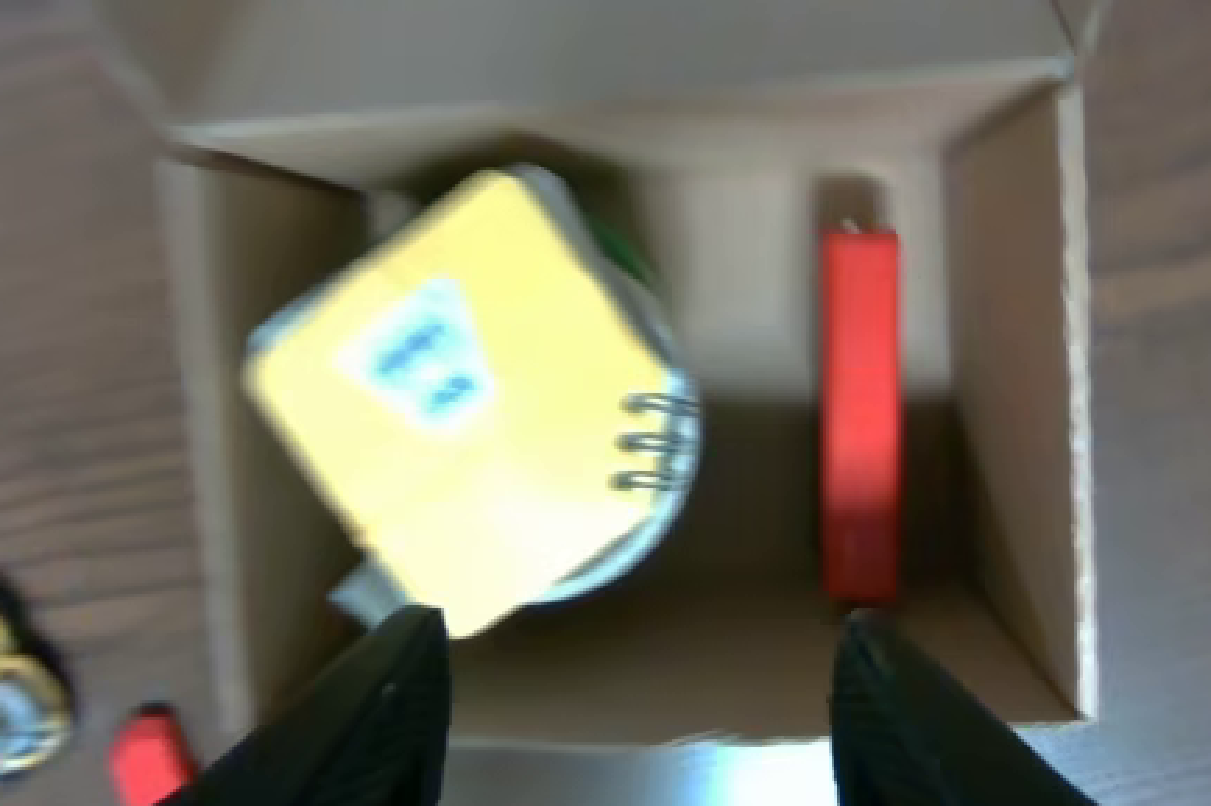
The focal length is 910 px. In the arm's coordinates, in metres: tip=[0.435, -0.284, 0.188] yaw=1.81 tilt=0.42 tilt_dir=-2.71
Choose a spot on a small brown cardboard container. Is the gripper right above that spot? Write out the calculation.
Small brown cardboard container: at (754, 23)
Where the gripper would land: (668, 465)
Offset right in the picture ≈ 0.017 m
Offset up in the picture ≈ 0.094 m
Picture right, in the arm's axes = (cos(yaw), sin(yaw)) = (cos(1.81), sin(1.81)) = (-0.237, 0.972)
Picture up, in the arm's axes = (-sin(yaw), cos(yaw)) = (-0.972, -0.237)
Move = offset right * picture right + offset up * picture up = 0.017 * (-0.237, 0.972) + 0.094 * (-0.972, -0.237) = (-0.095, -0.006) m
Target = tip + move = (0.435, -0.284) + (-0.095, -0.006) = (0.340, -0.290) m
Length of the move = sqrt((-0.095)^2 + (-0.006)^2) = 0.095 m
Lined up (within 0.02 m)? 0.095 >= 0.02, so no
